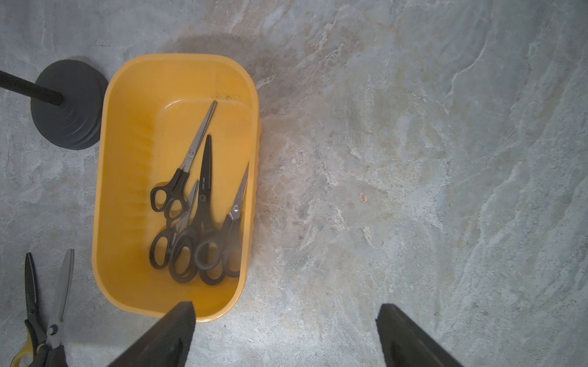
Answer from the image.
Is the box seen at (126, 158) beyond where the jaws end up after a 8.2 centimeters advance along their pointing direction?
A: No
B: Yes
Answer: B: Yes
So is the box left of the fingers, or right of them?
A: right
B: left
Answer: B: left
Say whether I should move up or down, in my camera's view, to point at the box.
A: up
B: down
Answer: A: up
